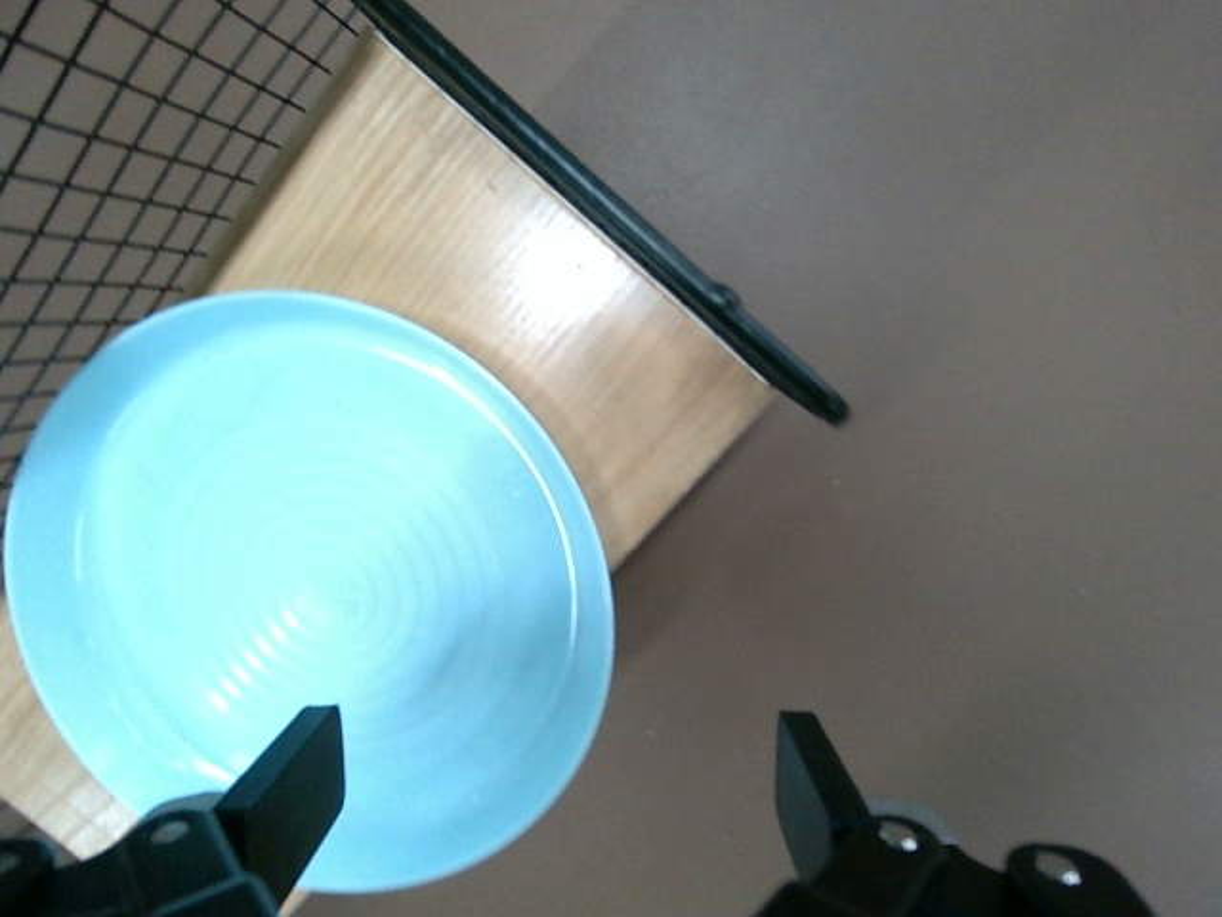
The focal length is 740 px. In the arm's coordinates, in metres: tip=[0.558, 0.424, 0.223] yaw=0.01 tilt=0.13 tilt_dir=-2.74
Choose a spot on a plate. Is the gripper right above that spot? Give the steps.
Plate: at (281, 505)
Where the gripper would land: (598, 639)
Error right in the picture ≈ -0.100 m
Error up in the picture ≈ 0.036 m
Picture right, in the arm's axes = (cos(yaw), sin(yaw)) = (cos(0.01), sin(0.01)) = (1.000, 0.010)
Picture up, in the arm's axes = (-sin(yaw), cos(yaw)) = (-0.010, 1.000)
Move = error right × picture right + error up × picture up = -0.100 × (1.000, 0.010) + 0.036 × (-0.010, 1.000) = (-0.100, 0.035) m
Goal = tip + move = (0.558, 0.424) + (-0.100, 0.035) = (0.458, 0.459) m
Length of the move = √((-0.100)² + 0.035²) = 0.106 m
Lined up (within 0.02 m)? 0.106 ≥ 0.02, so no
